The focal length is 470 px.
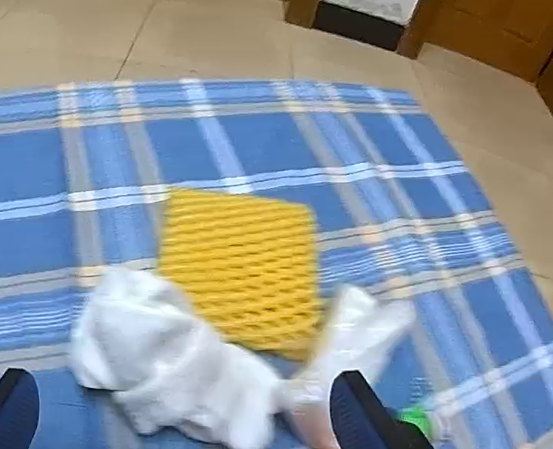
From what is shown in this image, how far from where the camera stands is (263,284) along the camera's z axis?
21.1 centimetres

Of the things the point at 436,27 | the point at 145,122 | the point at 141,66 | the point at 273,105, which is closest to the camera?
the point at 145,122

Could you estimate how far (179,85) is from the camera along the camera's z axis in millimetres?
314

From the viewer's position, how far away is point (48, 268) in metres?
0.201

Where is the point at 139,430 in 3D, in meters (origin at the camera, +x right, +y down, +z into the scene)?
(-0.050, 0.078, 0.160)

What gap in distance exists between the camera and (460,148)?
1.426 meters

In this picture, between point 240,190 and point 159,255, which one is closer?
point 159,255

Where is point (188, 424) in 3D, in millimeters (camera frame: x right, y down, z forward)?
(-30, 73, 160)

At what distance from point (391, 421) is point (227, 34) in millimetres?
1554

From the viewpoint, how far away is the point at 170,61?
1.299 metres

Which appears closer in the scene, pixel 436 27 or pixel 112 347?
pixel 112 347

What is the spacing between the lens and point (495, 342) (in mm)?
246

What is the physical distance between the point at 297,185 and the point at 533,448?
8.08 inches

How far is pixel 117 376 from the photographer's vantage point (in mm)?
153

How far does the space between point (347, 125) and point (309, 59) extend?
1265 millimetres

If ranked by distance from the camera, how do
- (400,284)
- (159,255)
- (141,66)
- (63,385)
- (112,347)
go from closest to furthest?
1. (112,347)
2. (63,385)
3. (159,255)
4. (400,284)
5. (141,66)

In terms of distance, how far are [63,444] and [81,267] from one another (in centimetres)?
8.5

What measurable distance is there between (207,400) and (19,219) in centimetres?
13.6

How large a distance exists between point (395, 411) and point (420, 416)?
1.8cm

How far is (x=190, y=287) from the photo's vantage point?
197mm

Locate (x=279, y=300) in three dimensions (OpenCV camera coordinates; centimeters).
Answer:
(0.2, 3.4, 20.9)

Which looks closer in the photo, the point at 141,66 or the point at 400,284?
the point at 400,284

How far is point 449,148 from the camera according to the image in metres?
0.355
